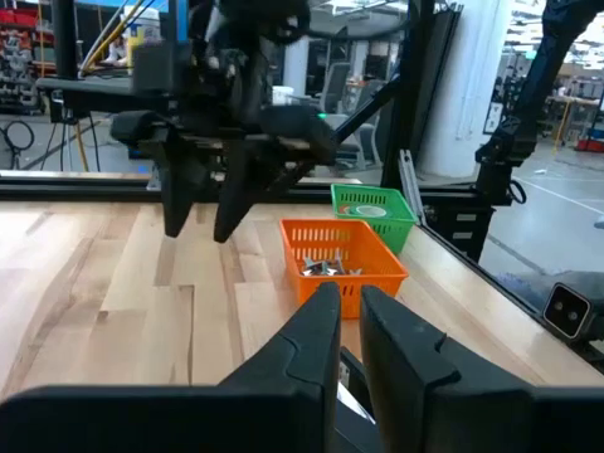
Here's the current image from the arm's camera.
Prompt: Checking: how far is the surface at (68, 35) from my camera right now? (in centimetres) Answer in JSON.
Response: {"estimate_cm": 87.1}

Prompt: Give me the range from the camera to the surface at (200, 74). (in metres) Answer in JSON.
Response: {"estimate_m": 0.274}

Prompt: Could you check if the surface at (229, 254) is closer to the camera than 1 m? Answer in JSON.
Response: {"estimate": true}

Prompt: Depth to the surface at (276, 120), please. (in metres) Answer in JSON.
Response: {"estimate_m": 0.292}

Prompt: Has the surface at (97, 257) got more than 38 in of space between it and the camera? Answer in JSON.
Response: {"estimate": false}

